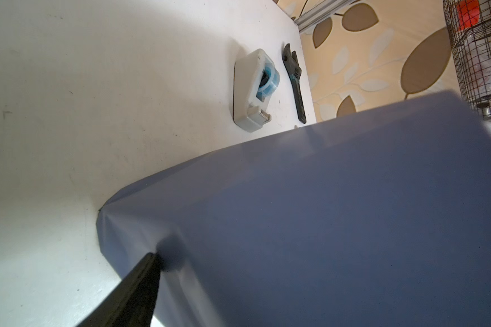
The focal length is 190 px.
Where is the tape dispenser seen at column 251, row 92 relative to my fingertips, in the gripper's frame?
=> You'd move 4.3 cm to the right, 4.3 cm up and 24.1 cm forward.
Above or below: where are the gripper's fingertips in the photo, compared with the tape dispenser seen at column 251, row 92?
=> The gripper's fingertips appear below the tape dispenser seen at column 251, row 92 in the photo.
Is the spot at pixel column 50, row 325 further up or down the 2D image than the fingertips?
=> In the 2D image, the spot at pixel column 50, row 325 appears further down.
